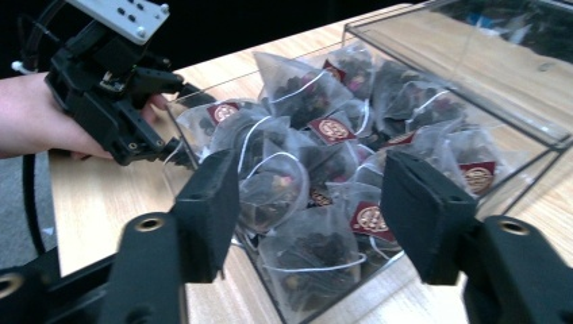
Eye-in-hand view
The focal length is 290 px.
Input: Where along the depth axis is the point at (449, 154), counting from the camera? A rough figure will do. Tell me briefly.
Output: 14 cm, roughly.
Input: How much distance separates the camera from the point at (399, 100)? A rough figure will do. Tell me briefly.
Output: 18 cm.
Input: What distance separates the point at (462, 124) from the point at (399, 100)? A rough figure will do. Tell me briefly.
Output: approx 4 cm
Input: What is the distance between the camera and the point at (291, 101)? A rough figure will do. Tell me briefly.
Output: 17 cm or so.
